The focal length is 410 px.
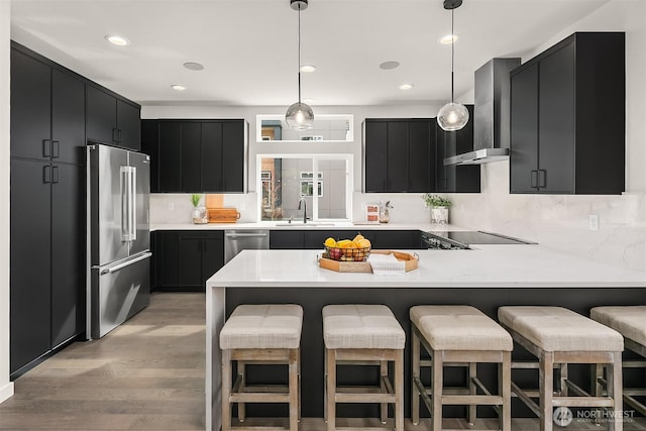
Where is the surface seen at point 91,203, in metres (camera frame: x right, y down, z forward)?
(-2.03, -0.11, 3.63)

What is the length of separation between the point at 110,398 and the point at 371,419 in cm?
165

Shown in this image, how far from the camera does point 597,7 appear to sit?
2.85 meters

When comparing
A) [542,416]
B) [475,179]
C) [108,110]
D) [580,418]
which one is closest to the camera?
[542,416]

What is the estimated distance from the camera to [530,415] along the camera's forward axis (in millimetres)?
2408

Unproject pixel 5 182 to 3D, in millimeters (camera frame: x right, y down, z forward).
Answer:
(-1989, -209, 2598)

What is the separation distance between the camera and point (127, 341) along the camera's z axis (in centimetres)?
363

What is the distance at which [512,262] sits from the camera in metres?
2.62

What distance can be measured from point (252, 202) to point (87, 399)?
12.0 ft

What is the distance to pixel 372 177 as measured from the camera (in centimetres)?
548

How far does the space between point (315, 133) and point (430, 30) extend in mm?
2973

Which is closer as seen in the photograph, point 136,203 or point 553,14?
point 553,14

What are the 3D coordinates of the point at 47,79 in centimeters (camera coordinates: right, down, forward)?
(-211, -105, 318)

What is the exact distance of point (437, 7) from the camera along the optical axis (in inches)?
112

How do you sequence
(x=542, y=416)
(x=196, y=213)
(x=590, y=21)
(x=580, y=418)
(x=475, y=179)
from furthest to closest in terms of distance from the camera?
(x=196, y=213) → (x=475, y=179) → (x=590, y=21) → (x=580, y=418) → (x=542, y=416)

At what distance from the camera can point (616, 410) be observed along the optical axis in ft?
6.25

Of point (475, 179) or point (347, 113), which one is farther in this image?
point (347, 113)

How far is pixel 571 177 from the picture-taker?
2619mm

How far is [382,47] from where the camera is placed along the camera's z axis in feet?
11.8

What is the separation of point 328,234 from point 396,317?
2.84 m

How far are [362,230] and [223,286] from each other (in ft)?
11.0

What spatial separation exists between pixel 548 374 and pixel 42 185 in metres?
3.50

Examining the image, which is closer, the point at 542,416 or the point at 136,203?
the point at 542,416
